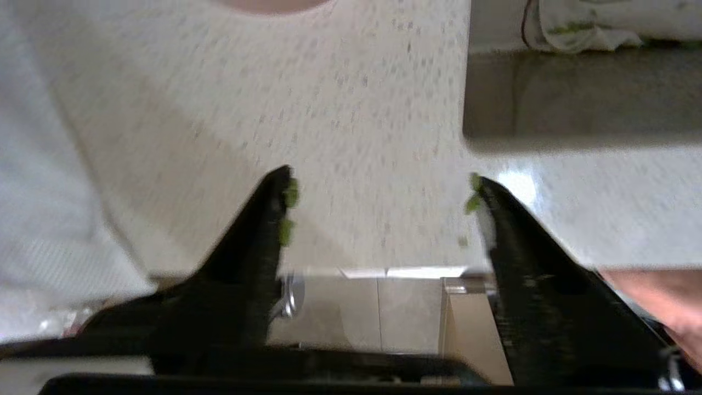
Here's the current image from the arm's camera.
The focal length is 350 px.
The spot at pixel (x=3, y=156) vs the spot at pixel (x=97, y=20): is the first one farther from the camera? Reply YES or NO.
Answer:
YES
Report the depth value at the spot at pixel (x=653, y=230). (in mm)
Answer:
227
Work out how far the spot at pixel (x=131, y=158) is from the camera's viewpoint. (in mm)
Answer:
229
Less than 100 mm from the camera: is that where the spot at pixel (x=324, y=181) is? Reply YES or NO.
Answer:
NO
